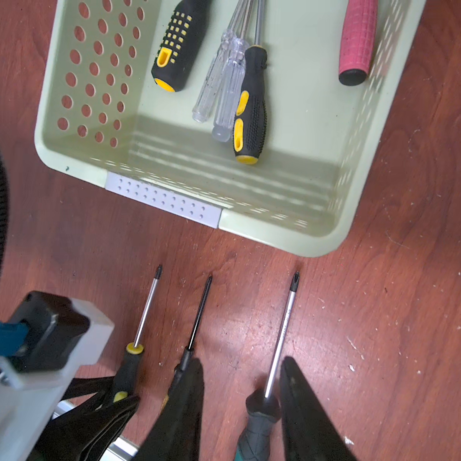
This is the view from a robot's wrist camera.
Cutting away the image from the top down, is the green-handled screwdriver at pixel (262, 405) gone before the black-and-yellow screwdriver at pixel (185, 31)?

no

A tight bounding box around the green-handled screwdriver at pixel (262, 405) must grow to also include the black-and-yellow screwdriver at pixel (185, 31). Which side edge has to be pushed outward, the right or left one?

left

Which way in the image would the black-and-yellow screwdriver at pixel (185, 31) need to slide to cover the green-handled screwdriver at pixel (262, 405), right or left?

right

